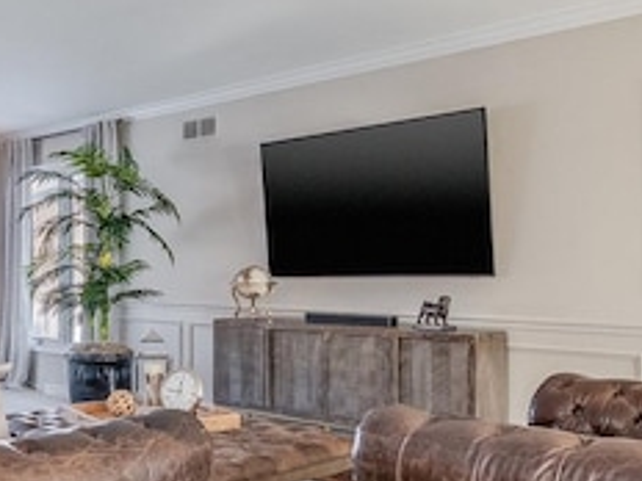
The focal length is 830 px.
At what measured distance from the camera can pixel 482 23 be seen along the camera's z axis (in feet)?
15.1

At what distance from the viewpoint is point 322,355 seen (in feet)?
15.9

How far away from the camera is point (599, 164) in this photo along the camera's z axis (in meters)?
4.43

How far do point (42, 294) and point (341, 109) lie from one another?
3331 millimetres

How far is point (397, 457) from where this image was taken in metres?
1.96

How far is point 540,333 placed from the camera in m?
4.58

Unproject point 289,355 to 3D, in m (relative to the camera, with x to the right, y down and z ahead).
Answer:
(-0.22, 0.68, 5.01)

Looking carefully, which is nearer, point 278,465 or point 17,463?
point 17,463

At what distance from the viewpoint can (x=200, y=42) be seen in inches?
183

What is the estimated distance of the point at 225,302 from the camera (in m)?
5.85

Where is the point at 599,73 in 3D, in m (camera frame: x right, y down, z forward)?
(1.30, -0.81, 4.43)

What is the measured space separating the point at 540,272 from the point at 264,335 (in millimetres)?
1591

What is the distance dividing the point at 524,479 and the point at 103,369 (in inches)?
172

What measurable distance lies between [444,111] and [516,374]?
58.6 inches

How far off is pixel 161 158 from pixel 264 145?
1.17m

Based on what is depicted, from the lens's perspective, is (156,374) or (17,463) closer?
(17,463)

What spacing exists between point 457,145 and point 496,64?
1.57 ft

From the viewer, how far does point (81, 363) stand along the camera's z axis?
18.9 ft

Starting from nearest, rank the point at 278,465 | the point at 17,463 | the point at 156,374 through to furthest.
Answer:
1. the point at 17,463
2. the point at 278,465
3. the point at 156,374

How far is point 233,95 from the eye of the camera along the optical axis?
5.77m

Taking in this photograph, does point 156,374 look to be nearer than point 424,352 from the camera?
Yes

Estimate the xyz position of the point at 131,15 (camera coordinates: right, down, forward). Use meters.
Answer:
(-0.96, -1.13, 4.08)

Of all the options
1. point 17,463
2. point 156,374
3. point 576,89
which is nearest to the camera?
point 17,463
